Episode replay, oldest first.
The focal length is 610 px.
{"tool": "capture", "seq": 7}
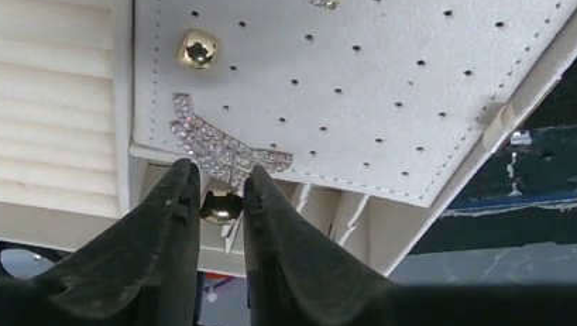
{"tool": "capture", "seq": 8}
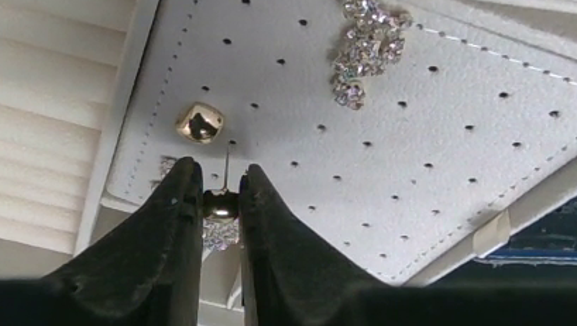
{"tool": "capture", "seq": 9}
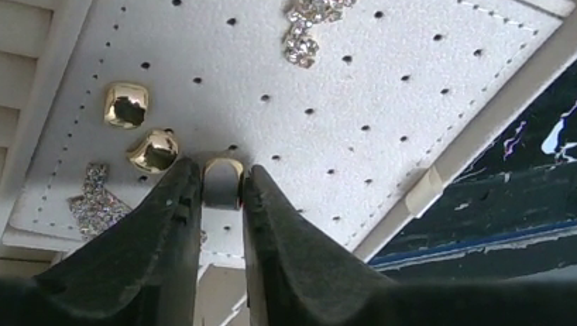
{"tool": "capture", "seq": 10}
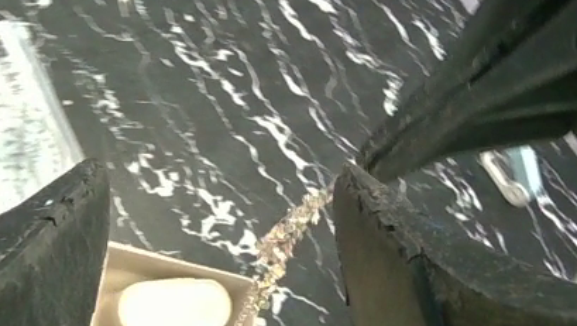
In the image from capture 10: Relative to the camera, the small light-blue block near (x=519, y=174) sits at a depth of 0.70 m.
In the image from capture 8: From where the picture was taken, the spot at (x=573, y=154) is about 0.14 m away.
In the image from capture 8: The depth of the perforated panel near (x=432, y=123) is 0.14 m.
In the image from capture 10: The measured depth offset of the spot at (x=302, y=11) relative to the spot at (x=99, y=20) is 0.14 m.
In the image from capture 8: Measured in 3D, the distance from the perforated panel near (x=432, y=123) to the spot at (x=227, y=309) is 0.14 m.
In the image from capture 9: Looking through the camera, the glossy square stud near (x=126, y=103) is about 0.13 m away.
